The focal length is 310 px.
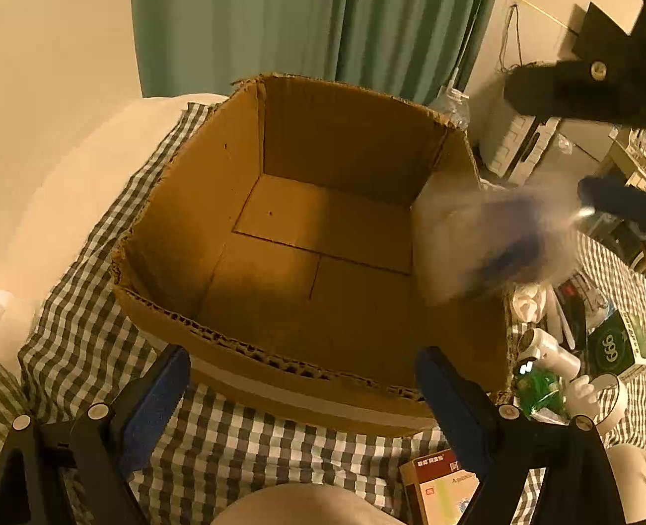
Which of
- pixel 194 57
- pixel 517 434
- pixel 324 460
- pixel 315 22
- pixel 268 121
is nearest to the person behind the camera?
pixel 517 434

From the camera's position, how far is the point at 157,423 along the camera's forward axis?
72mm

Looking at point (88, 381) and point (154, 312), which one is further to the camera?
point (88, 381)

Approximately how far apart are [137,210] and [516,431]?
369 millimetres

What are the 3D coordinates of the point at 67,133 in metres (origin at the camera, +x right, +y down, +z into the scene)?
(-0.356, -0.186, 0.290)

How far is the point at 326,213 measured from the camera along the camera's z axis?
334 mm

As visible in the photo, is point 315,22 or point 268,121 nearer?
point 268,121

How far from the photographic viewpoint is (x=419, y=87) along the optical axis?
1.619 metres

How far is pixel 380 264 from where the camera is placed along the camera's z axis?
0.306 metres

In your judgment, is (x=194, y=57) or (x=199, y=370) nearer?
(x=199, y=370)

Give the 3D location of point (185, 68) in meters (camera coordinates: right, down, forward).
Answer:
(-0.311, -0.455, 0.554)

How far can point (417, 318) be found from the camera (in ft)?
0.898

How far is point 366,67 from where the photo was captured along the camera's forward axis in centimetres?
162.2

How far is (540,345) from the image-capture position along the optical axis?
26.4 cm

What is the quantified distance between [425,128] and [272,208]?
183 mm

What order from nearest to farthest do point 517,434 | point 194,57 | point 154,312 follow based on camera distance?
1. point 517,434
2. point 154,312
3. point 194,57

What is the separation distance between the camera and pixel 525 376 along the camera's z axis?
0.860 ft

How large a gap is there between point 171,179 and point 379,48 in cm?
187.3

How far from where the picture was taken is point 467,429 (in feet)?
0.226

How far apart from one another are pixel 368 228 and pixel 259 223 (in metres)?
0.117

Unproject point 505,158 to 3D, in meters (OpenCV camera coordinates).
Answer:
(0.992, -0.557, 1.367)

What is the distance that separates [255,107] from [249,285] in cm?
17.6

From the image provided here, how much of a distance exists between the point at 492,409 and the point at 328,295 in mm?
217
